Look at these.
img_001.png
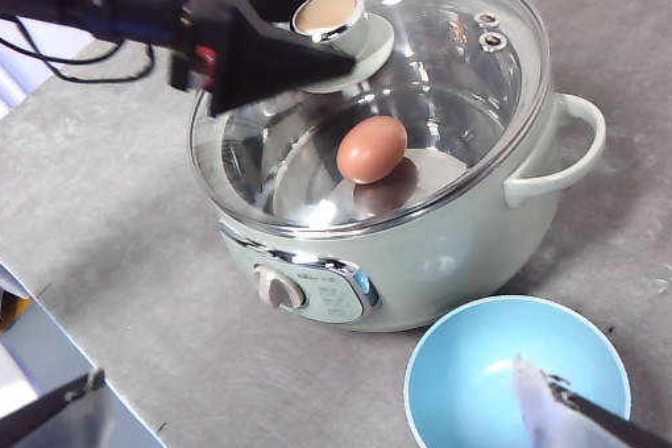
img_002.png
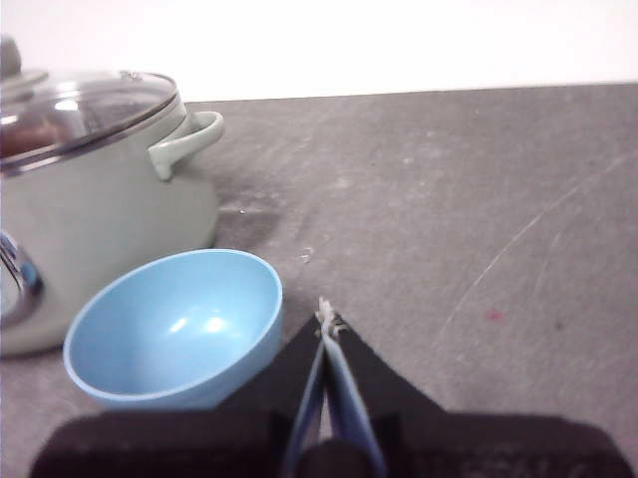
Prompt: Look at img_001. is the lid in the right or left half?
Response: Right.

